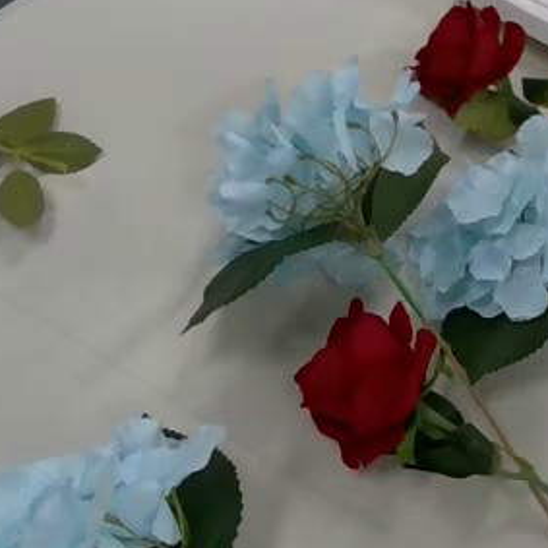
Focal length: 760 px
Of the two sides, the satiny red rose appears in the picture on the right.
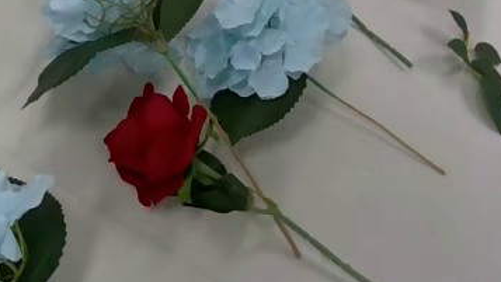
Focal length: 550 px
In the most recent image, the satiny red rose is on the left.
